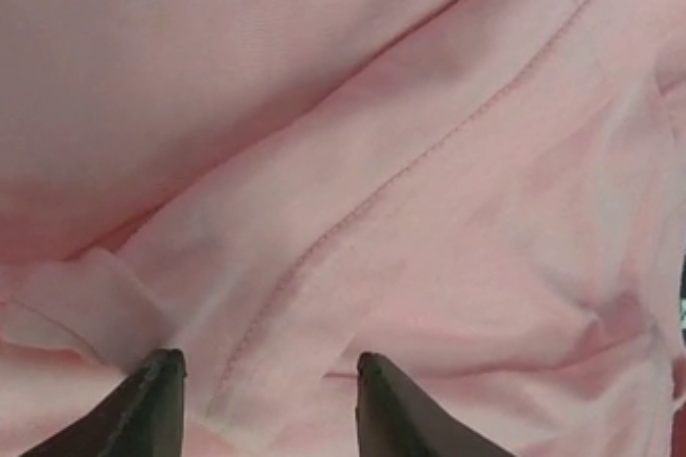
Relative to my fingertips, how far to the side is the pink cloth at (25, 82)? Roughly is fine. Tell me briefly. Answer: My estimate is 4cm to the left.
How far does the hand have to reach forward to get level with the pink cloth at (25, 82)? Roughly is fine. Tell me briefly. Answer: Roughly 3cm ahead of the tips.
